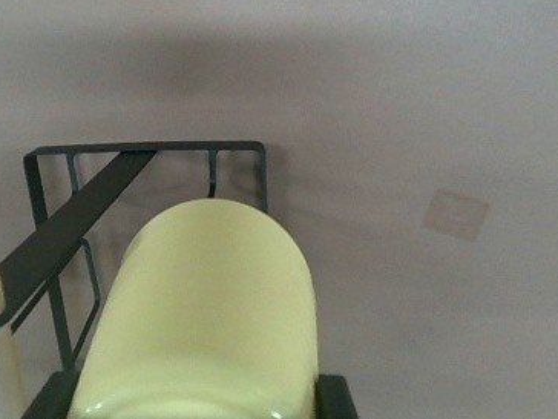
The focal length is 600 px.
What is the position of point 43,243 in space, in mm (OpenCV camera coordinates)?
(-80, 11, 197)

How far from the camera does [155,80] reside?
0.989ft

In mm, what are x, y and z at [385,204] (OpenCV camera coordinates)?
(56, -3, 318)

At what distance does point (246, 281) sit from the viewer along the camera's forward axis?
6.07 inches

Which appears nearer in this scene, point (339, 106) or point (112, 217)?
point (339, 106)

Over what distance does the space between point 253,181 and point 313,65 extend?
6.9cm

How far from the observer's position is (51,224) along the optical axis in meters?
0.213

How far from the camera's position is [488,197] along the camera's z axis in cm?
31.3

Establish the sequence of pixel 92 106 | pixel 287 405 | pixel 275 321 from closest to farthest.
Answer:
pixel 287 405 → pixel 275 321 → pixel 92 106

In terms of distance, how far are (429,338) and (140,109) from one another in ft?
0.675

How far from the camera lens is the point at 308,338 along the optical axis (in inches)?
6.09

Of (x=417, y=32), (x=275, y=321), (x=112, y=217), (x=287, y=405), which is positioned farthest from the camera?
(x=112, y=217)

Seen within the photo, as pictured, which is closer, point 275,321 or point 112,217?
point 275,321

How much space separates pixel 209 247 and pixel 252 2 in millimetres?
161

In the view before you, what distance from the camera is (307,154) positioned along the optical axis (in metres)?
0.311

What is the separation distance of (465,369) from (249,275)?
236 mm

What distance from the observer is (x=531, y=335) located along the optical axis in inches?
13.42

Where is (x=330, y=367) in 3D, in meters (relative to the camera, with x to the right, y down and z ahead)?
(0.030, 0.093, 0.358)

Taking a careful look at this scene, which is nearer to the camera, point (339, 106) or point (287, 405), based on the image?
point (287, 405)

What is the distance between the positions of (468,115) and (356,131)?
55mm

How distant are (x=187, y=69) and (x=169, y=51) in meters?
0.013

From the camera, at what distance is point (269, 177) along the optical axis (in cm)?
31.7

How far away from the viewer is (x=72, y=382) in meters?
0.146
